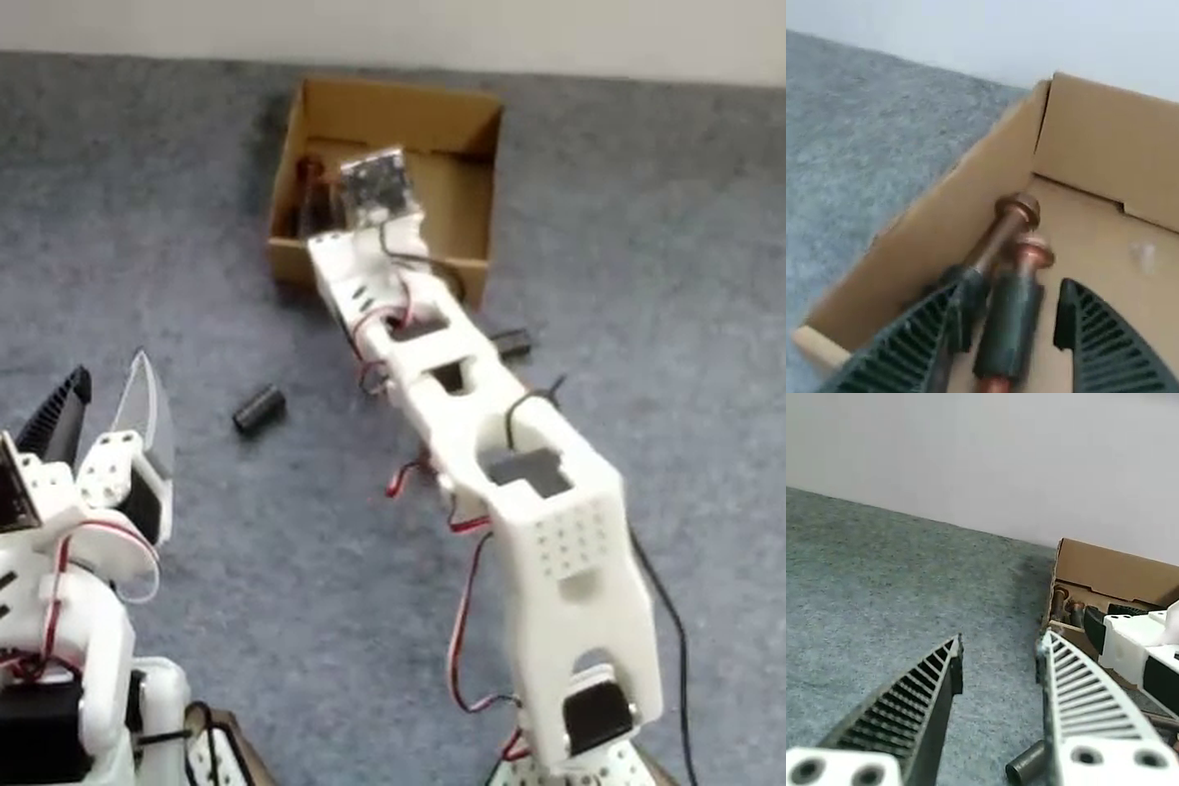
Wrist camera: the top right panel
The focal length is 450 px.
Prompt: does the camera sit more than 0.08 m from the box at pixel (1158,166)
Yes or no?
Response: yes

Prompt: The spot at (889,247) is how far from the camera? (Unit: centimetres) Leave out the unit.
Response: 14

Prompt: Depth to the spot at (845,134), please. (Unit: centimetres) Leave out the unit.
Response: 25

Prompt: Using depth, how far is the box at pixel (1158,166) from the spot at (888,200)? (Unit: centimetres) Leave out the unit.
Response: 12

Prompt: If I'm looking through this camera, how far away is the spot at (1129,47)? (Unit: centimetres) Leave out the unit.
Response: 26

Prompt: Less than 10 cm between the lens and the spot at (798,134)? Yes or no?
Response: no

